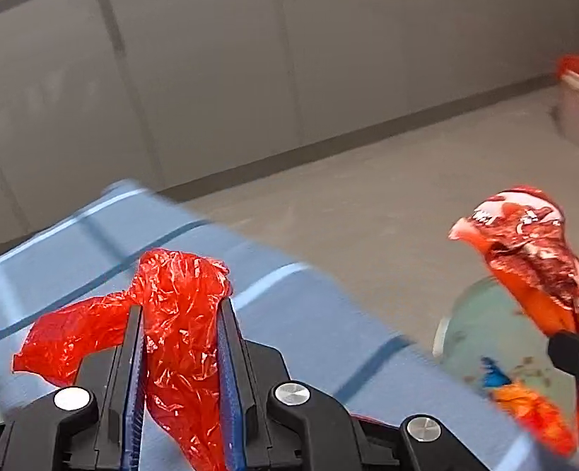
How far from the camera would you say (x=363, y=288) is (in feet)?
3.107

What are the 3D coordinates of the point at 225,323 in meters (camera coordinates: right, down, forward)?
(-0.015, 0.022, 0.106)

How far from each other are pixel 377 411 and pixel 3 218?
1.184 meters

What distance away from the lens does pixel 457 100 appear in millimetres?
1409

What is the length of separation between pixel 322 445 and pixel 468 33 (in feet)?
4.959

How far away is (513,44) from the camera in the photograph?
4.478 feet

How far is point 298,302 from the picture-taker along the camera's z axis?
30.0cm

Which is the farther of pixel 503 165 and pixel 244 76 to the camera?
pixel 503 165

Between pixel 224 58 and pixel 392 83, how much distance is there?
21.25 inches

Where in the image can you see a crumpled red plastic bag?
(180, 344)

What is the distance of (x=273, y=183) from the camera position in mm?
1278

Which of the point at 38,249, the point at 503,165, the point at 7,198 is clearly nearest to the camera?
the point at 38,249

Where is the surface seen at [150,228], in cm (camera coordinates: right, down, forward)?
(-12.5, -0.6, 38.4)

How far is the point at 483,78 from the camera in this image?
1398 mm

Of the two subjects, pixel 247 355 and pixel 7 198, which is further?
pixel 7 198

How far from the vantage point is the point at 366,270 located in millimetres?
987

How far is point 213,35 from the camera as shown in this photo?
3.247 ft

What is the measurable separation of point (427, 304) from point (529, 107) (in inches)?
42.41
